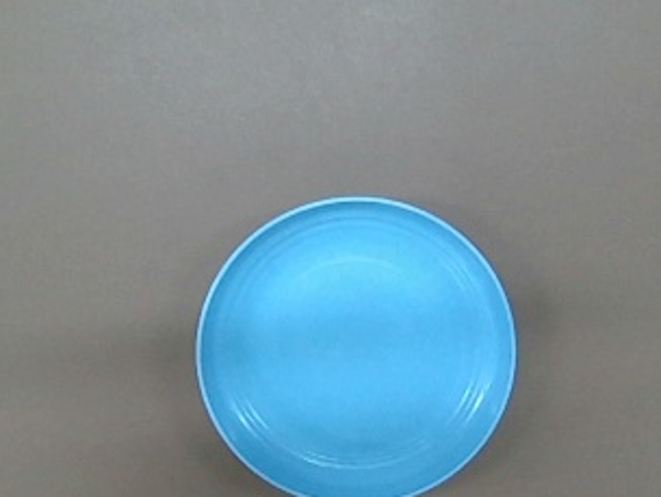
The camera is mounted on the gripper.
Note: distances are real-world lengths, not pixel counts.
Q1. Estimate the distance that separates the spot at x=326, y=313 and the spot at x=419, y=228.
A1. Around 79 mm, point to point.

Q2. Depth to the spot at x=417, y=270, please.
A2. The spot at x=417, y=270 sits about 527 mm away.

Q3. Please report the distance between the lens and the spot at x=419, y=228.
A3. The spot at x=419, y=228 sits about 519 mm away.

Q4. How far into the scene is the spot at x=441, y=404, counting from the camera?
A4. 536 mm, roughly.

